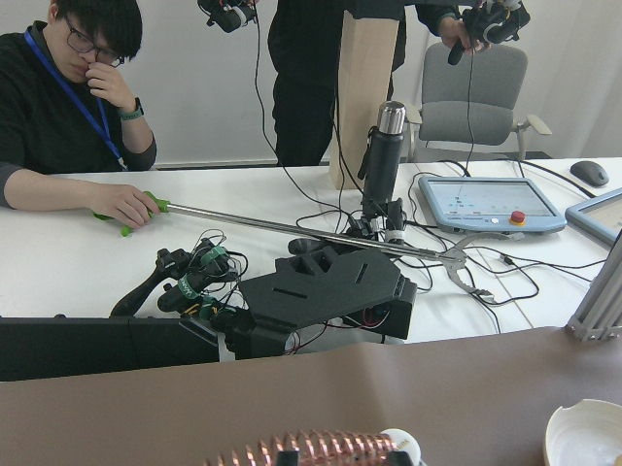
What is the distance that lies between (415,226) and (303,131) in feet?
1.887

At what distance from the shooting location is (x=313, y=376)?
1.860 ft

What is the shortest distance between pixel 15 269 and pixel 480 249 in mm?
924

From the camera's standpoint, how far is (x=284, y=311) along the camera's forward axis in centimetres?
61.9

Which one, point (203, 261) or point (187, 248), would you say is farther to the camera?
point (187, 248)

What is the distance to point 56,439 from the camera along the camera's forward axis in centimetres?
48.4

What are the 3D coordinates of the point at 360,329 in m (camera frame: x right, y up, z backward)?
(0.082, -0.158, -0.760)

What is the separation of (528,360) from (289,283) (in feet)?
1.129

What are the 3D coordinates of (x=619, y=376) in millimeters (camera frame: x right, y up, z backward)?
(408, -187, -596)

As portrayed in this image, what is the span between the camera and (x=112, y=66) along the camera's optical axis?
1113 millimetres

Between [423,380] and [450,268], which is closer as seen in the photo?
[423,380]

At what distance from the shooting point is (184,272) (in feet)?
2.389

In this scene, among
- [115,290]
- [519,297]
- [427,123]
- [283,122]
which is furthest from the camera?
[427,123]

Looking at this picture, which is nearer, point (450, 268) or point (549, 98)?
point (450, 268)

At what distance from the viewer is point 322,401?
21.29 inches

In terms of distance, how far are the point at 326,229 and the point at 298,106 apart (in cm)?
55.9

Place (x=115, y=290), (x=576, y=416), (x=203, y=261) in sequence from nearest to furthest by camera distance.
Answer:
(x=576, y=416)
(x=203, y=261)
(x=115, y=290)

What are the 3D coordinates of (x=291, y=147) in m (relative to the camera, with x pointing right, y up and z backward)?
(-0.067, 0.293, -1.491)

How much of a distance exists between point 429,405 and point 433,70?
1.734m

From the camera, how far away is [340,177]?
1.114 m

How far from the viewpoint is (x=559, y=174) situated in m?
1.270

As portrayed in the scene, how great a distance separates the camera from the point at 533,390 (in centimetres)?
57.1

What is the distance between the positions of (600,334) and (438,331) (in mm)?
238
